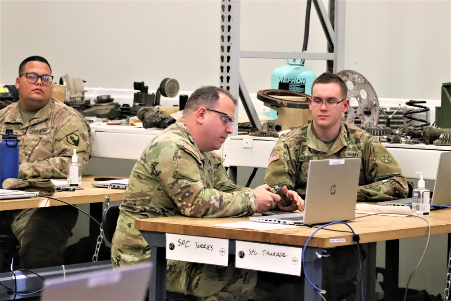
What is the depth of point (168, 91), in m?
7.961
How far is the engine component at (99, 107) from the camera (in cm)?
847.9
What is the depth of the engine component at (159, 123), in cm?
730.8
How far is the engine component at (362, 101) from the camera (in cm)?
685.2
